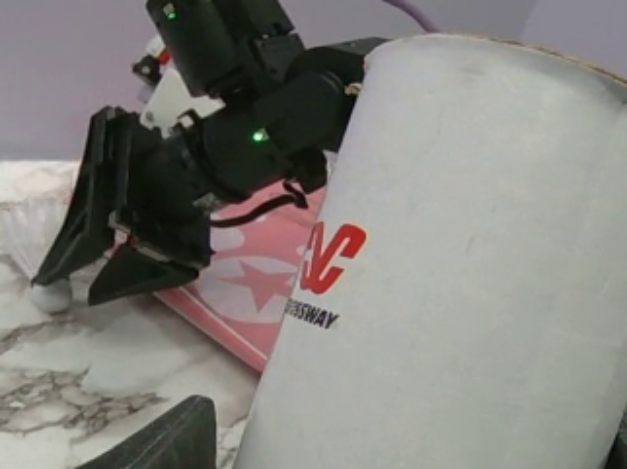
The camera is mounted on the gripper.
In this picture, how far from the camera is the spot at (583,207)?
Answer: Maybe 10.4 cm.
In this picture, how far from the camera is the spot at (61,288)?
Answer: Maybe 58.0 cm.
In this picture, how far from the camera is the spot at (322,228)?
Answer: Maybe 12.5 cm.
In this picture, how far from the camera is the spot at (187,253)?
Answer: Maybe 54.2 cm.
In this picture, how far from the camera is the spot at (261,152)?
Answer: Maybe 47.0 cm.
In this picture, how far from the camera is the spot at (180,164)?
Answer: Maybe 50.5 cm.
